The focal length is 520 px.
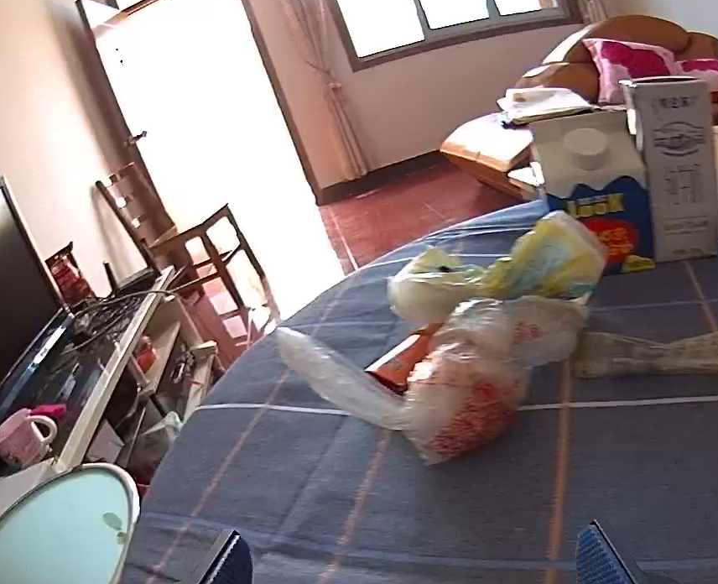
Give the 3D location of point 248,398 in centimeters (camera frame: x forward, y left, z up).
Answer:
(33.0, 7.3, -6.8)

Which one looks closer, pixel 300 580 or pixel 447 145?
pixel 300 580

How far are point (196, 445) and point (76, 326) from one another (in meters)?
1.292

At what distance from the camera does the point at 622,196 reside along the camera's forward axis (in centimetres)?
31.0

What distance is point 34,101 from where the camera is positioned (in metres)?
1.821

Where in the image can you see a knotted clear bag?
[465,393]

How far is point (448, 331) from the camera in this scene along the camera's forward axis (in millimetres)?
241

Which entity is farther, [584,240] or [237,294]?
[237,294]

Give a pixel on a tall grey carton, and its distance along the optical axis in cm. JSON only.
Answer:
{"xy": [676, 169], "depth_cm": 29.7}

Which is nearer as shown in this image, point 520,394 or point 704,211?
point 520,394

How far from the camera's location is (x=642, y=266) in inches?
12.79

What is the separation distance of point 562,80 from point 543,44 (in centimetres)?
143.4

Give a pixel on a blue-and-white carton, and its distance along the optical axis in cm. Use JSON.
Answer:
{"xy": [596, 200], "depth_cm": 31.7}

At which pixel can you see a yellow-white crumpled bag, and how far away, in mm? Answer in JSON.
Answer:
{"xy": [499, 265], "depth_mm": 279}

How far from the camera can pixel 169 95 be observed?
3286 mm

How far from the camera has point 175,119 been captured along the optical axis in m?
3.304

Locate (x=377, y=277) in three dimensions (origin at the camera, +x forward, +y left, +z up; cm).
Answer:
(43.6, -1.5, 1.2)

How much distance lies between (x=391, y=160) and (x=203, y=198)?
132.8 cm

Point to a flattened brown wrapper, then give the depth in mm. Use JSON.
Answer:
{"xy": [676, 349], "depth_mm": 226}

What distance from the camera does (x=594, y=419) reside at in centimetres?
22.0

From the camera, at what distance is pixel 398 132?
3.597 m

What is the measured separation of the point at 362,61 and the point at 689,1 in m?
2.294

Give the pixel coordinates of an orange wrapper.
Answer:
[406,363]
